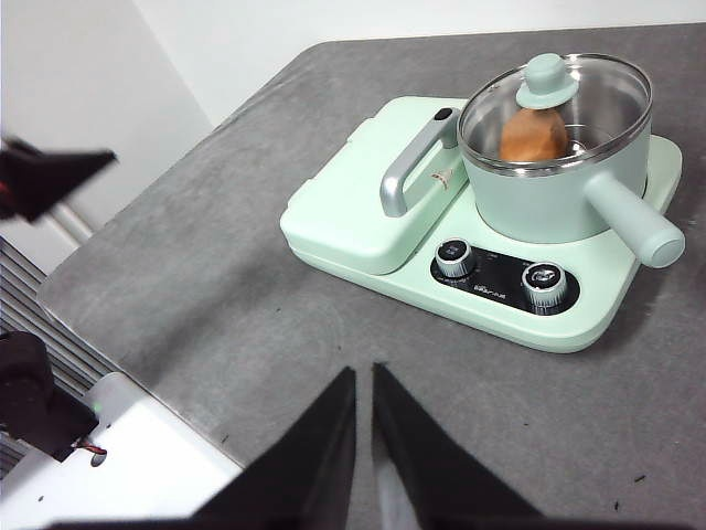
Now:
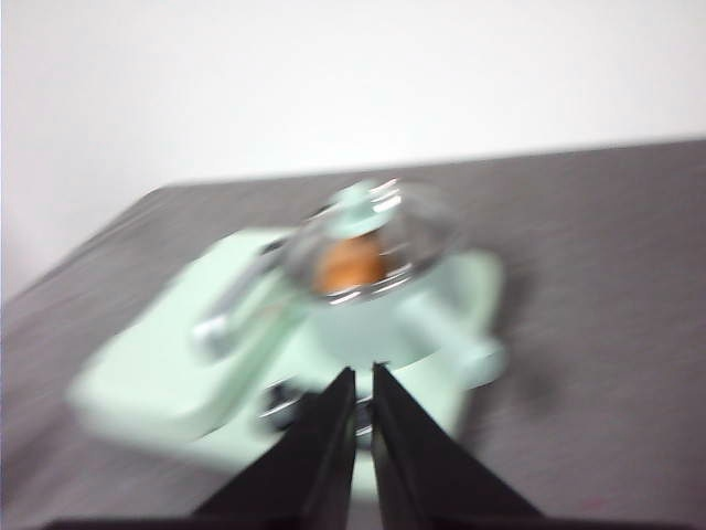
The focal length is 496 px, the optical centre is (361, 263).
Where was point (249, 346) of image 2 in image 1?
[423, 206]
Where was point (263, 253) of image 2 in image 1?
[440, 119]
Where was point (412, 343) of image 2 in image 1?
[586, 221]
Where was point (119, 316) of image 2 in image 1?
[293, 167]
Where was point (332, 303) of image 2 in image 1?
[511, 174]
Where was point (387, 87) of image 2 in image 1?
out of view
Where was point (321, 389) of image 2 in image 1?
[486, 251]
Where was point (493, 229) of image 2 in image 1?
[684, 108]
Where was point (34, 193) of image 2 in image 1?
[205, 42]
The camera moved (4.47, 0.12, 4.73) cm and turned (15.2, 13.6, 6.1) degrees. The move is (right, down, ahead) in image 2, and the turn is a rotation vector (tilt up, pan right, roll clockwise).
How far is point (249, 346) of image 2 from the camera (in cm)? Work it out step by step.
In image 1: (423, 206)
Lens distortion: small
Without the rotation = (423, 206) rotated by (-15.2, -13.6, -6.1) degrees = (305, 339)
Disparity in x = 305 - 249 = 56 px
Pixels from centre = 305 - 361 = -56 px
Depth = (focal length * move right - pixels from centre * move ahead) / disparity = (496 * 4.47 - (-56) * 4.73) / 56 = (2217.12 - (-264.88)) / 56 = 2482 / 56 = 44.3 cm
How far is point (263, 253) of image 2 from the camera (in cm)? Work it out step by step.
In image 1: (440, 119)
Lens distortion: small
Without the rotation = (440, 119) rotated by (-15.2, -13.6, -6.1) degrees = (312, 254)
Disparity in x = 312 - 263 = 49 px
Pixels from centre = 312 - 361 = -49 px
Depth = (focal length * move right - pixels from centre * move ahead) / disparity = (496 * 4.47 - (-49) * 4.73) / 49 = (2217.12 - (-231.77)) / 49 = 2448.89 / 49 = 50.0 cm
